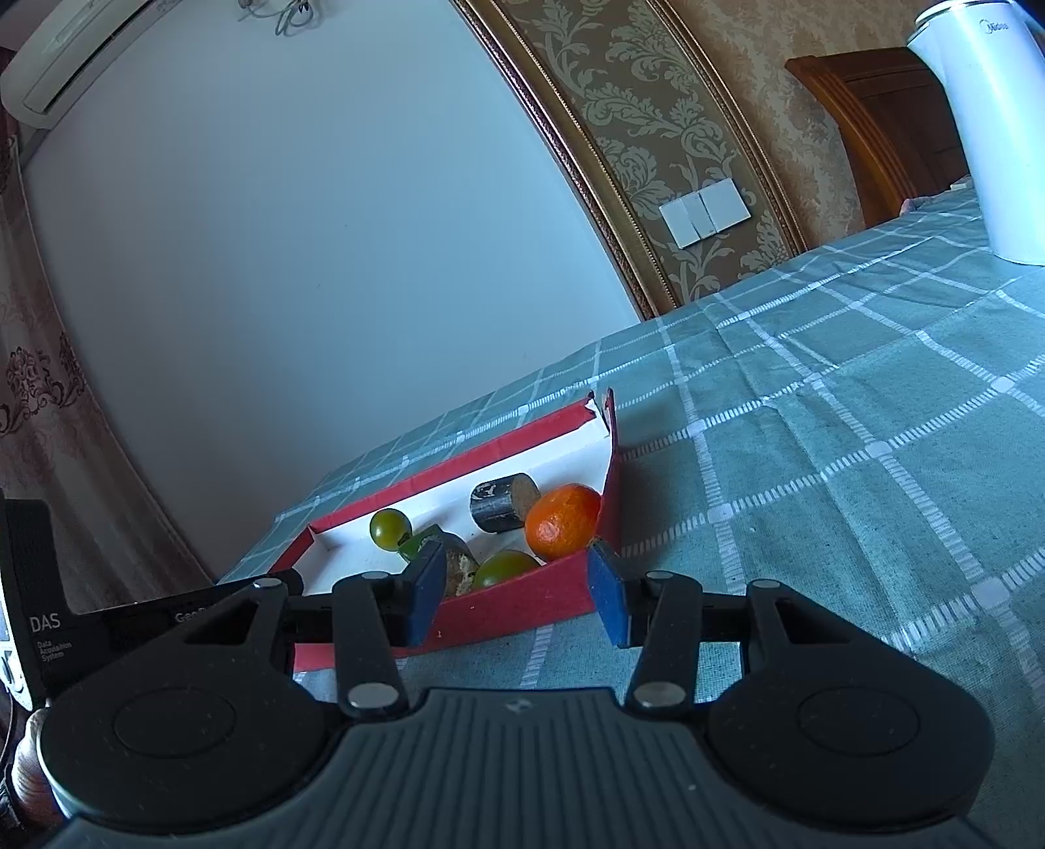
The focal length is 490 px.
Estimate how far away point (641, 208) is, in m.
0.808
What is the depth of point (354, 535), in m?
0.445
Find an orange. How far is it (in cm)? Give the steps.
Location: (560, 523)
Edges: (526, 538), (599, 504)
Size in the image = sqrt((599 - 526)^2 + (538 - 504)^2) = 81 px
Physical size ≈ 4.2 cm
Depth = focal length * physical size / size in the image = 490 * 4.2 / 81 = 25.4 cm
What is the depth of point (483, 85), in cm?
78.1
